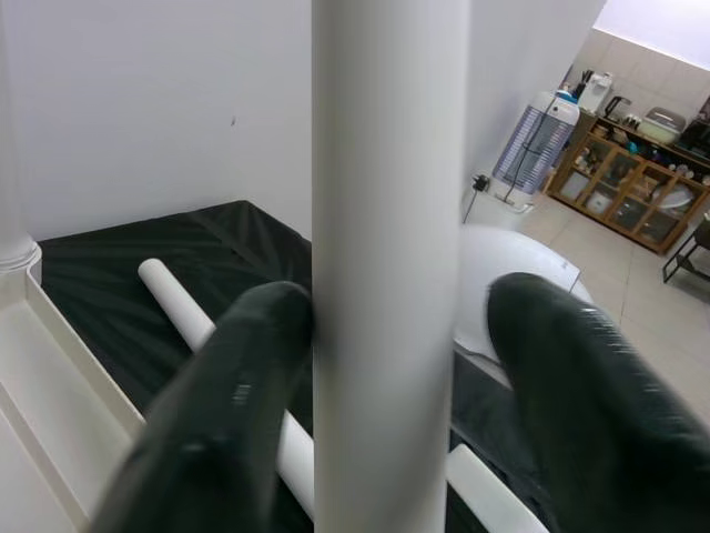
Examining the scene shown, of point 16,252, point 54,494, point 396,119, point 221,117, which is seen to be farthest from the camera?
point 221,117

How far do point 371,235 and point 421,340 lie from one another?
2.2cm

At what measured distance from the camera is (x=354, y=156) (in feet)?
0.271

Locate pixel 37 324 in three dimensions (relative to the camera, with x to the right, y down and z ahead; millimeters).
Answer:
(-281, 51, 384)

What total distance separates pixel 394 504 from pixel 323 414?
22 mm

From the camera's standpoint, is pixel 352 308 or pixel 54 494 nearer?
pixel 352 308

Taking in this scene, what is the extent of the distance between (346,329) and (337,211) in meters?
0.023

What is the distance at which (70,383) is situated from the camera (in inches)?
13.76

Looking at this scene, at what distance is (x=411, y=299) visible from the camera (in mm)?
85

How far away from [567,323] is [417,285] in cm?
2.6

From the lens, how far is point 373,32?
0.076m

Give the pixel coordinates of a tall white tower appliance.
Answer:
[535,146]

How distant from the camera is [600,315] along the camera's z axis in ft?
0.247

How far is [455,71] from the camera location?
81 mm

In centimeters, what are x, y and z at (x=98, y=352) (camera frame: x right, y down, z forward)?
(-23.8, 7.8, 40.1)

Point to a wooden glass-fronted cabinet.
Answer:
(632, 194)

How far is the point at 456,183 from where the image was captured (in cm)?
8.7

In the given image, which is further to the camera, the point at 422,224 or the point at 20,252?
the point at 20,252

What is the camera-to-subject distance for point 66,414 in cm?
32.8
